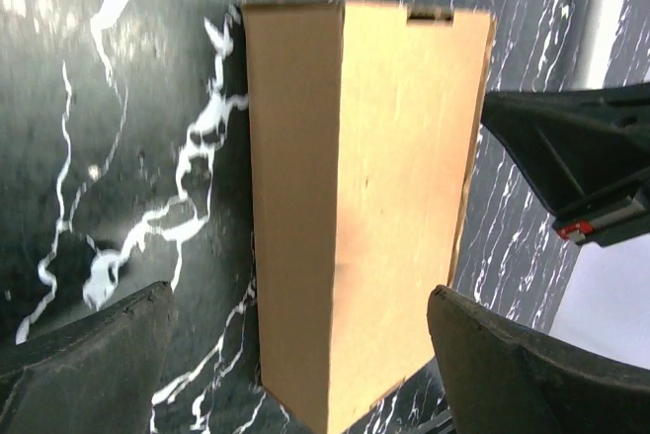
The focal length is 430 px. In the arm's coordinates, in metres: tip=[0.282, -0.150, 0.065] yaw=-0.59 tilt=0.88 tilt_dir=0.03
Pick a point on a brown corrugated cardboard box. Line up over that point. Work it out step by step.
Brown corrugated cardboard box: pixel (367, 69)
Where the gripper would land: (218, 249)
Offset right in the image ≈ 0.026 m
Offset up in the image ≈ 0.072 m
Image right, in the arm's axes = (cos(yaw), sin(yaw)) = (cos(-0.59), sin(-0.59)) = (0.831, -0.556)
Image up, in the arm's axes = (-sin(yaw), cos(yaw)) = (0.556, 0.831)
Move = offset right * image right + offset up * image up = 0.026 * (0.831, -0.556) + 0.072 * (0.556, 0.831) = (0.062, 0.045) m
Target = tip + move = (0.282, -0.150) + (0.062, 0.045) = (0.344, -0.105) m
Distance to move = sqrt(0.062^2 + 0.045^2) = 0.077 m
Lined up already (within 0.02 m)? 0.077 >= 0.02, so no
